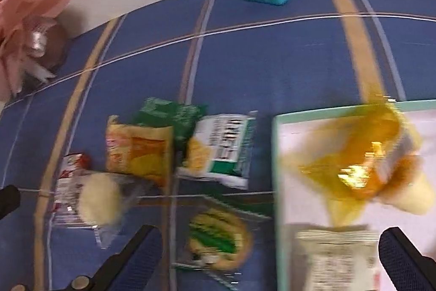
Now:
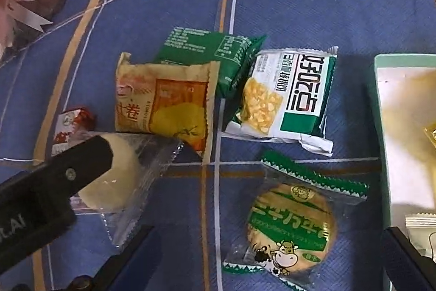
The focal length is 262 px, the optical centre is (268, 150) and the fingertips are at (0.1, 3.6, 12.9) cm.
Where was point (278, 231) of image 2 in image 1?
[206, 239]
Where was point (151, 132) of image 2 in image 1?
[130, 173]
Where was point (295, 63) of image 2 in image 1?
[222, 126]
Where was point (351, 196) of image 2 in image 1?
[258, 217]
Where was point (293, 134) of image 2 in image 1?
[216, 175]
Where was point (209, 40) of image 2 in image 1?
[170, 108]
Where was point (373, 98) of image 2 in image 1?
[272, 149]
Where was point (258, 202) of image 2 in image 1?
[193, 220]
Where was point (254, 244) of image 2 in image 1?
[191, 249]
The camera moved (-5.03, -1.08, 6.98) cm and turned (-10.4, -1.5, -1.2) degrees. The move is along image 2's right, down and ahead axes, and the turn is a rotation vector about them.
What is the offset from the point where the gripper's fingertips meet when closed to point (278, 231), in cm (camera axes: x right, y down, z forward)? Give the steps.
Match in image 1: (206, 239)
Lens distortion: small
Without the rotation = (206, 239) rotated by (10.4, 1.5, 1.2) degrees = (214, 187)
Disparity in x = 214 - 278 = -64 px
Pixels from centre = 214 - 268 = -54 px
Depth = (focal length * move right - pixels from centre * move ahead) / disparity = (262 * (-5.03) - (-54) * 6.98) / (-64) = (-1317.86 - (-376.92)) / (-64) = -940.94 / (-64) = 14.7 cm
Right of the camera: about 0.6 cm
Down from the camera: about 4.7 cm
From the fingertips = (right, down, depth) - fingertips = (0.6, 4.7, 14.7) - (0.1, 3.6, 12.9) = (0.5, 1.1, 1.8) cm
Between the fingers? maybe
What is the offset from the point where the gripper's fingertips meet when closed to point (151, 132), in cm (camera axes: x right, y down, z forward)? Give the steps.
Match in image 1: (130, 173)
Lens distortion: too large to triangulate
Depth by eye: about 16.4 cm
Right of the camera: about -7.9 cm
Down from the camera: about -1.2 cm
From the fingertips = (right, down, depth) - fingertips = (-7.9, -1.2, 16.4) - (0.1, 3.6, 12.9) = (-8.0, -4.8, 3.5) cm
Between the fingers? no
